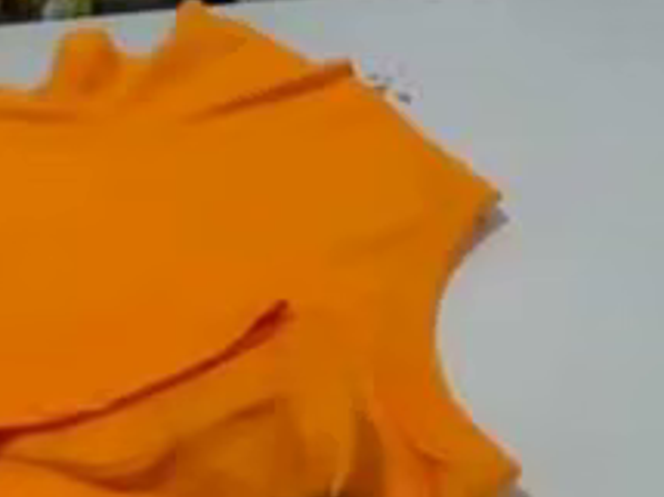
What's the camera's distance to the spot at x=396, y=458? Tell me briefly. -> 10.3 inches.
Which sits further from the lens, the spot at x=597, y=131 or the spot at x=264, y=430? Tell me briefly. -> The farther one is the spot at x=597, y=131.
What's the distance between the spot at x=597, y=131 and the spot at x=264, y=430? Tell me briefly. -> The distance is about 9.0 inches.
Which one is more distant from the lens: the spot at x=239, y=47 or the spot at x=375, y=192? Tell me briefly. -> The more distant is the spot at x=239, y=47.
